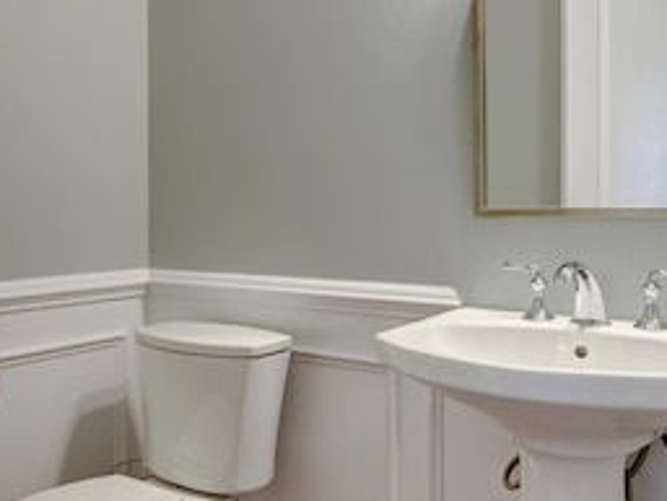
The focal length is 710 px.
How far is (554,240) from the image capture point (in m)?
1.46

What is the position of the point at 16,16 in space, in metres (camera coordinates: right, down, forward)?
(-0.80, -0.60, 1.83)

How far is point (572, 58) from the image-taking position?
1440 mm

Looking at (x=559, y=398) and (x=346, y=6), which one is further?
(x=346, y=6)

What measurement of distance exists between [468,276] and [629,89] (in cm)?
52

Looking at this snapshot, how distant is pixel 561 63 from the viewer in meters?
1.45

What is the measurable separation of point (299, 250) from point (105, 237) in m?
0.61

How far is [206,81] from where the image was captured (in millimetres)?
2029

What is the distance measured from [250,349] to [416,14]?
2.89ft

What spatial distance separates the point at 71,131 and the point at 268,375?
2.86 ft

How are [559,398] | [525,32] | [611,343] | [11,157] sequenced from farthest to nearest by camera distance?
1. [11,157]
2. [525,32]
3. [611,343]
4. [559,398]

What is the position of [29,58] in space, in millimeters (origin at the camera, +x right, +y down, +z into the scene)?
(-782, -501, 1861)

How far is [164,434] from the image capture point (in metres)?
1.83

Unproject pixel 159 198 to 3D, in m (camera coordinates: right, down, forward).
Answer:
(-0.52, -0.16, 2.15)

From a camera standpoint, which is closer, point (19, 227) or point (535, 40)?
point (535, 40)

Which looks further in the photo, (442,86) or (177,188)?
(177,188)

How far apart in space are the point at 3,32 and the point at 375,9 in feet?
3.05

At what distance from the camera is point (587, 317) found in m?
1.31

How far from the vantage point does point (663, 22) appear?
1.33 m

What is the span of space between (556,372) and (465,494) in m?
0.71

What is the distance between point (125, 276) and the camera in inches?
83.3

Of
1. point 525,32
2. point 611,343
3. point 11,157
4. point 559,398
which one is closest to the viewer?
point 559,398

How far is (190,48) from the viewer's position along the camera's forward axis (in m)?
2.06
